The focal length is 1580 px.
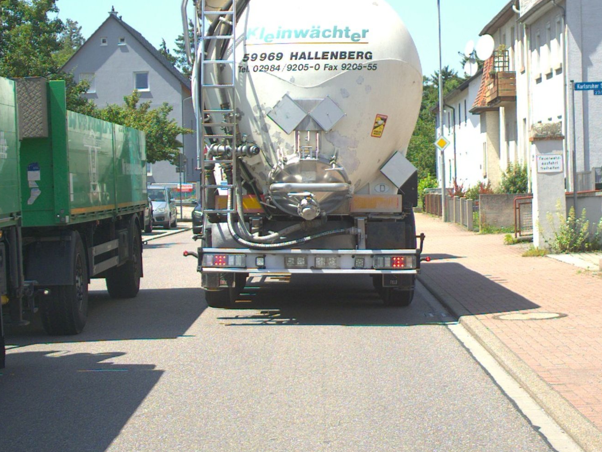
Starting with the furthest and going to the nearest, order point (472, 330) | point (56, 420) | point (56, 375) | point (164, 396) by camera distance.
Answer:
point (472, 330)
point (56, 375)
point (164, 396)
point (56, 420)

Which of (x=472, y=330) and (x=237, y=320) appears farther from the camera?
(x=237, y=320)

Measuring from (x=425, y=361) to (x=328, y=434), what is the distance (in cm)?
382

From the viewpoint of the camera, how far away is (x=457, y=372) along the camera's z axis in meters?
12.6

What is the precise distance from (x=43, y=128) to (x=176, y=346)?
101 inches

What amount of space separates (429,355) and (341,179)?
3167 millimetres

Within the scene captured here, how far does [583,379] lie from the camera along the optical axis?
38.4ft

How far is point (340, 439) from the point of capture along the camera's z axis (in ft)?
30.4

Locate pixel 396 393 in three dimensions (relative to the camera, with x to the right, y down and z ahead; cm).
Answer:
(68, 119, 1129)

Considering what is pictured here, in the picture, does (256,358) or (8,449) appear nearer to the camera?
(8,449)

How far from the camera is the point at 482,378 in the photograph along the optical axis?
12149 millimetres

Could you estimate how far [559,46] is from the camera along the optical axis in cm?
4962

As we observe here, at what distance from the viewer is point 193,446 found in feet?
29.7

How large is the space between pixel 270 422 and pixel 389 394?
5.07ft

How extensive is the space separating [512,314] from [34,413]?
7.59 m

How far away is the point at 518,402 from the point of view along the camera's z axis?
1087 cm

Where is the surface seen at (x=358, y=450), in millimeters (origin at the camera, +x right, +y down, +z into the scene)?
(323, 1243, 8813)

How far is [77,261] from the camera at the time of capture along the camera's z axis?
15.9 m

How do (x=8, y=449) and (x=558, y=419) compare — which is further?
(x=558, y=419)

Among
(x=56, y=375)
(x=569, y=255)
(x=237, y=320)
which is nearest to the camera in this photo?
(x=56, y=375)

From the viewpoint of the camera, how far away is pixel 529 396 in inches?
440

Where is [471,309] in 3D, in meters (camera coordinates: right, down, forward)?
(1.94, 0.94, 17.90)

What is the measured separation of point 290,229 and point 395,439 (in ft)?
25.4
